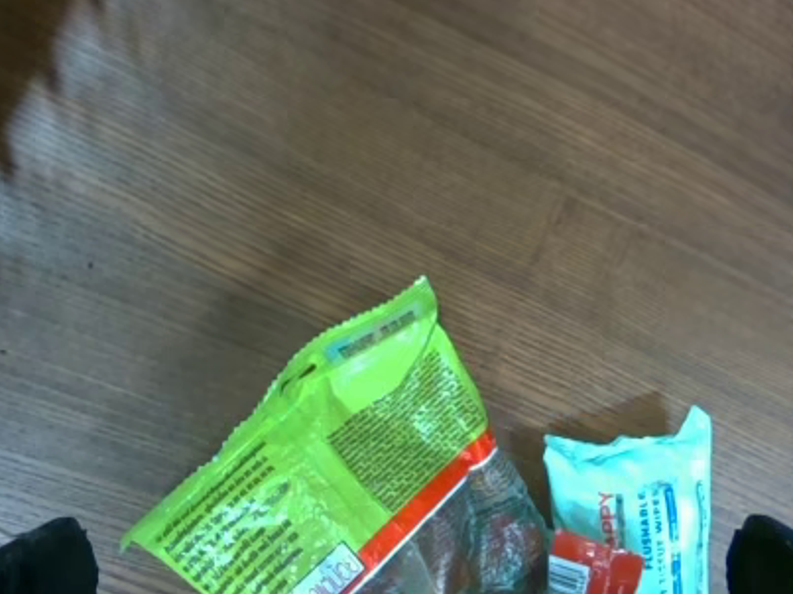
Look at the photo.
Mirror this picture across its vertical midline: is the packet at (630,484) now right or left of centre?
left

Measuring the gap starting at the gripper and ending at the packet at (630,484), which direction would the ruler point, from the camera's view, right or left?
right

